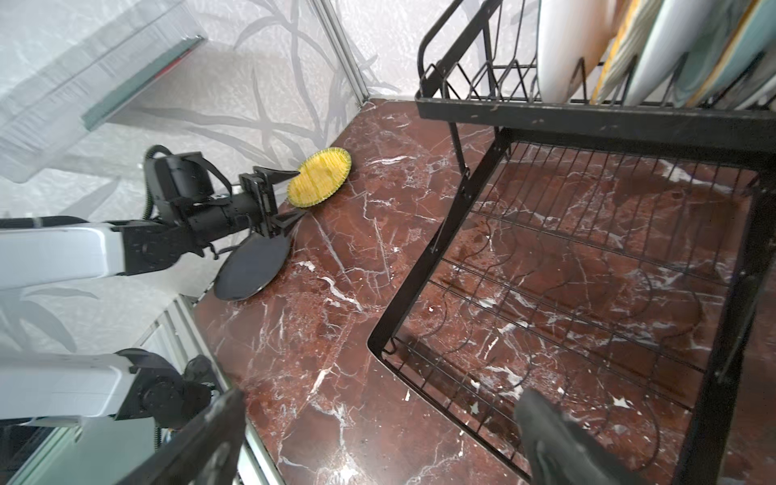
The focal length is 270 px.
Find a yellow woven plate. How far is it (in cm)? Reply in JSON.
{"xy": [324, 170], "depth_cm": 68.5}
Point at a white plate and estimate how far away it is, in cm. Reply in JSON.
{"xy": [683, 15], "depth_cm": 12.1}
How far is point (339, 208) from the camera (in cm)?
60.4
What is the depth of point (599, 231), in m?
0.365
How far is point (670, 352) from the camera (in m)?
0.280
